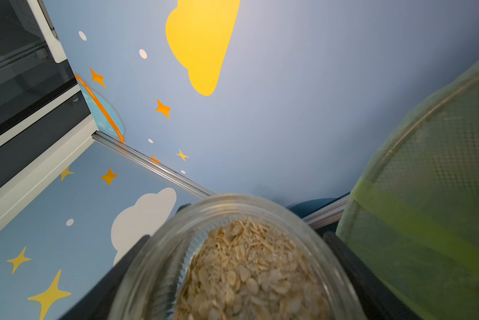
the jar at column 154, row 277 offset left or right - Left 3 centimetres.
